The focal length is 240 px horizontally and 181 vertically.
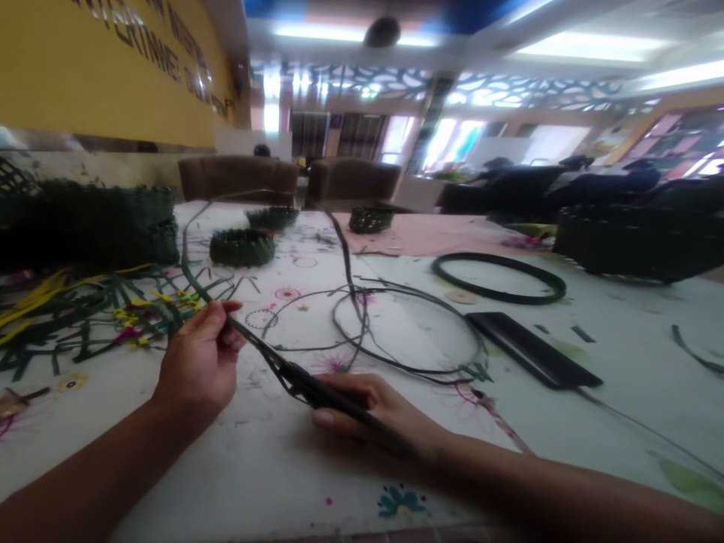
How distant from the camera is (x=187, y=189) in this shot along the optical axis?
48.14 inches

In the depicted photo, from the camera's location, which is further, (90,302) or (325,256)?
(325,256)

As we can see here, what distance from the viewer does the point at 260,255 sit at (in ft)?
1.688

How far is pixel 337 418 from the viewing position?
7.02 inches

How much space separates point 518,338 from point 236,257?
560mm

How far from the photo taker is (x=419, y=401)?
12.09 inches

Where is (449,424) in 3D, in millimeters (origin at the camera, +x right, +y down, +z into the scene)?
(89, 222, 292)

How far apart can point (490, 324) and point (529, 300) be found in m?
0.178

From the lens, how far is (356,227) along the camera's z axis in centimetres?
91.9

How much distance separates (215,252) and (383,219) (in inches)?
24.96

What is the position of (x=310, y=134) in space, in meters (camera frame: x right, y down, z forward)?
(-1.019, -3.536, 4.573)

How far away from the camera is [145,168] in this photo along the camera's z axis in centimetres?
100.0

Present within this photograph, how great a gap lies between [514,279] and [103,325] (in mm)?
893

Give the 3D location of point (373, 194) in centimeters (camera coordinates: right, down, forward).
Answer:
(5.7, -72.8, 180.3)

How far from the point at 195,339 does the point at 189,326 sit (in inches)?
1.33

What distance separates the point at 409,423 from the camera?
0.196 m

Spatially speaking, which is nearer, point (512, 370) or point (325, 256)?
point (512, 370)

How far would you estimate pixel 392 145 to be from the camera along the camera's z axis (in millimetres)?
5686

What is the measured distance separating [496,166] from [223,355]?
429.1 cm

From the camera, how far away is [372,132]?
17.686 feet
